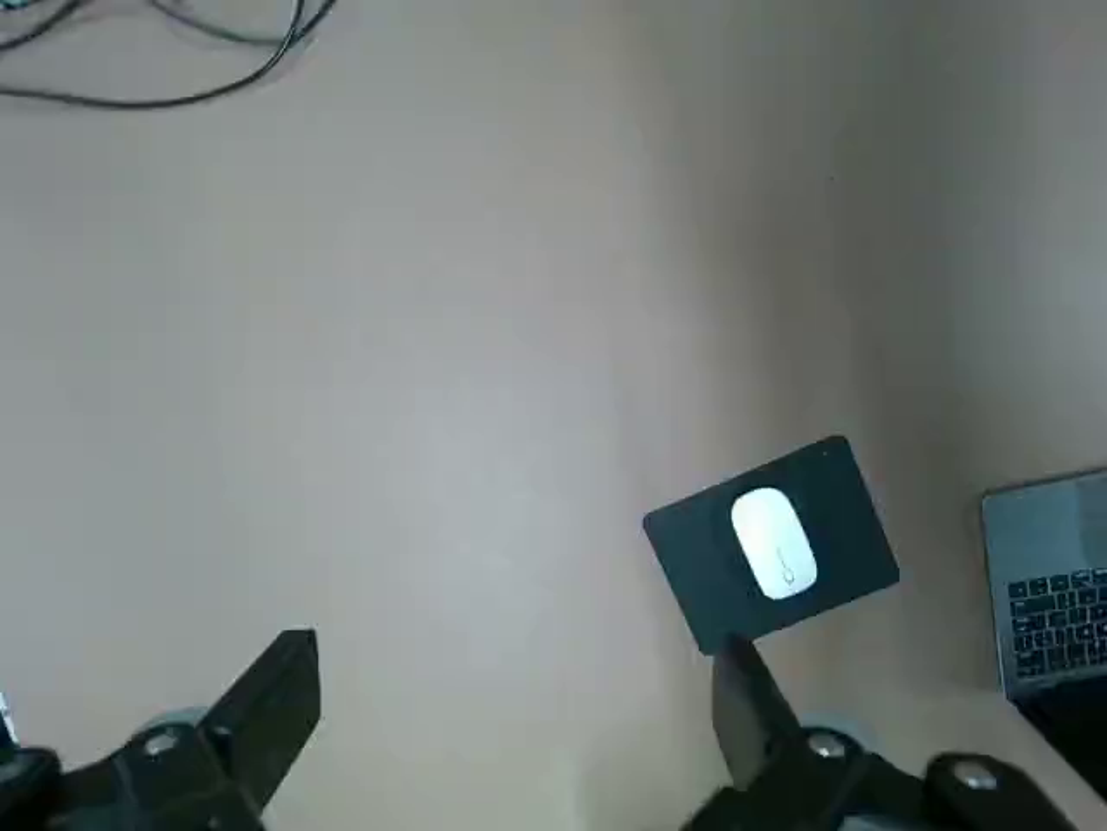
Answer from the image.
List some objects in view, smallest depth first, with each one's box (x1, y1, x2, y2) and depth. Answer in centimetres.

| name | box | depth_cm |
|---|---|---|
| white computer mouse | [732, 488, 818, 599] | 62.3 |
| silver laptop | [982, 471, 1107, 701] | 62.7 |
| black mouse pad | [643, 436, 899, 654] | 65.2 |

